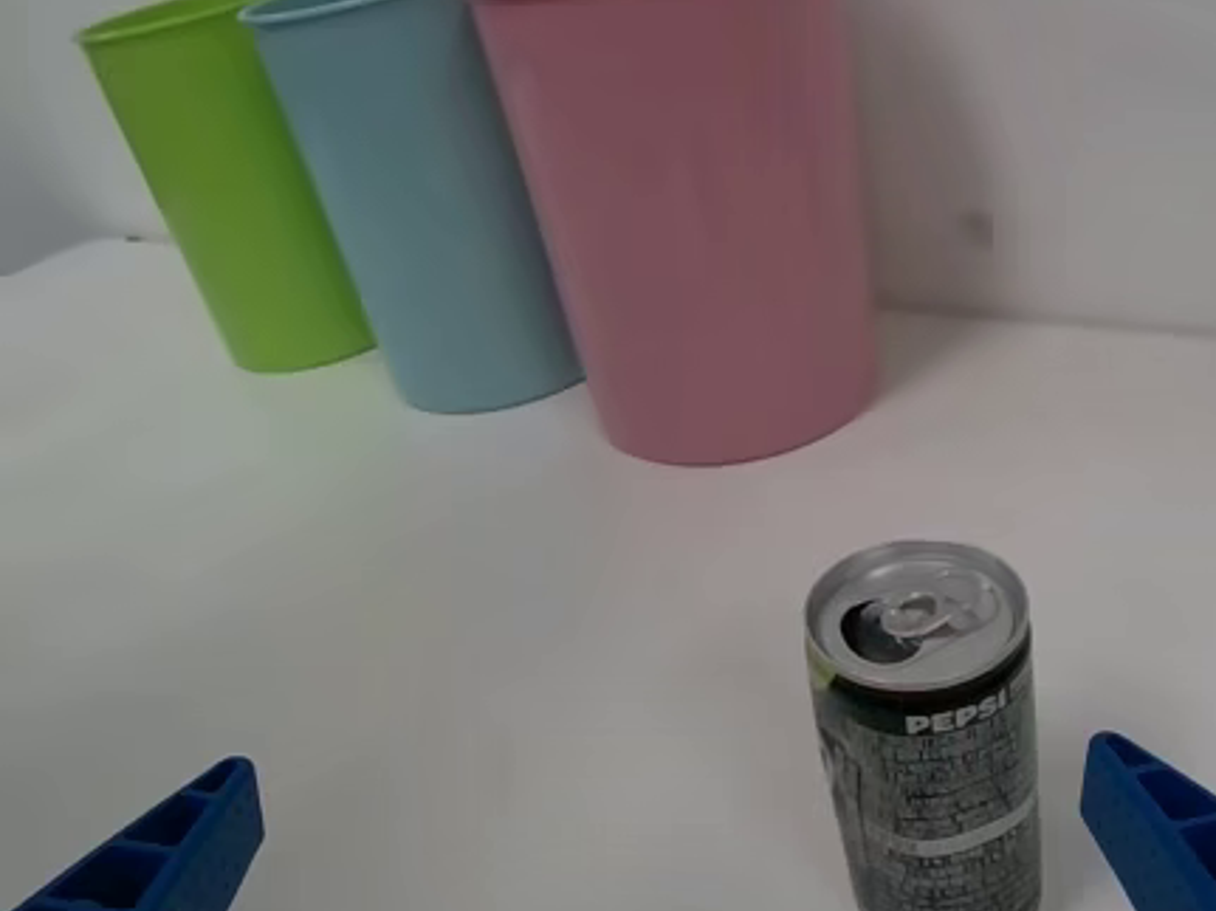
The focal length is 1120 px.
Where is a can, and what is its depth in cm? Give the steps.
Position in the image: (923, 751)
Edge pixels: (822, 757), (1036, 745)
Size in pixels = √((1036 - 822)² + (757 - 745)²) = 214 px
Real size ≈ 5.1 cm
Distance from the camera = focal length · real size / size in pixels = 1120 · 5.1 / 214 = 26.7 cm
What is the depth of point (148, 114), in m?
0.638
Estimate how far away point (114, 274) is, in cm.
101.5
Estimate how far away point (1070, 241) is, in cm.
54.5
